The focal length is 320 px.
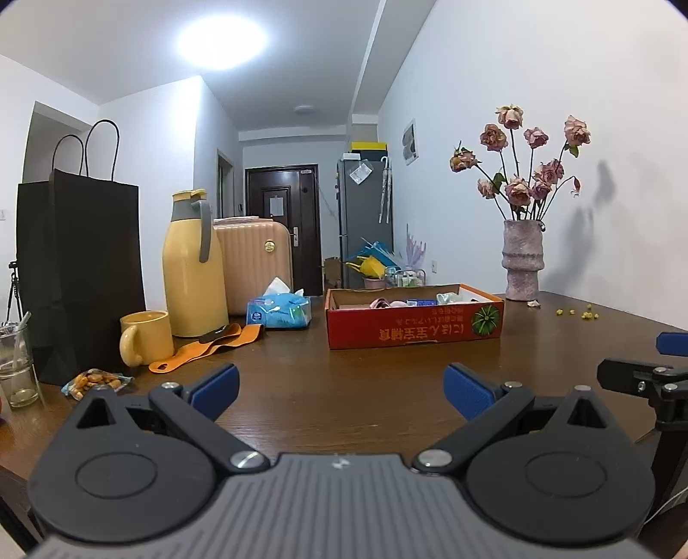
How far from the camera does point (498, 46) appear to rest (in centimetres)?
97.7

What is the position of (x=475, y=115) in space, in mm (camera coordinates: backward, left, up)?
(-1356, -669, 863)

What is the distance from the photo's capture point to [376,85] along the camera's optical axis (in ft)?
9.414

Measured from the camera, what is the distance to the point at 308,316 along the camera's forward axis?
0.696 metres

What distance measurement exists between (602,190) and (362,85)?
2921 millimetres

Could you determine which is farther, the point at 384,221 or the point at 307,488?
the point at 384,221

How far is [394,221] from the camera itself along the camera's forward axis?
3286 millimetres

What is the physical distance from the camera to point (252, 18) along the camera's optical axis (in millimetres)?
1747

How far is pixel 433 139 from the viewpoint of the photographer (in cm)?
195.9

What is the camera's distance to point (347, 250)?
334.8cm

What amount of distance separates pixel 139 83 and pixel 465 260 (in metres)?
3.420

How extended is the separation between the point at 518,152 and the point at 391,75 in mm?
2183

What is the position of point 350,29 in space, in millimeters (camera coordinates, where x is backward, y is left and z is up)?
(-2021, -64, 2117)

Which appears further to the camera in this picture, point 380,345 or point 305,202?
point 305,202

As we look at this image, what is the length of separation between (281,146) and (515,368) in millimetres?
5040

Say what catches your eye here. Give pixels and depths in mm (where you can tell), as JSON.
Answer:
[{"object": "snack packet", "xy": [97, 381]}, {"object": "blue tissue pack", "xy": [277, 309], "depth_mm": 664}, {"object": "yellow mug", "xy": [146, 337], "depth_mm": 451}, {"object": "shallow red cardboard box", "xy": [413, 329], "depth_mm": 533}, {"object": "glass", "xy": [14, 366]}, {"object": "black paper bag", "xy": [82, 274], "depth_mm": 367}]

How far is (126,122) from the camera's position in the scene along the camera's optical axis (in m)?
2.474

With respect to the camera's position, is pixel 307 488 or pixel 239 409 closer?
pixel 307 488
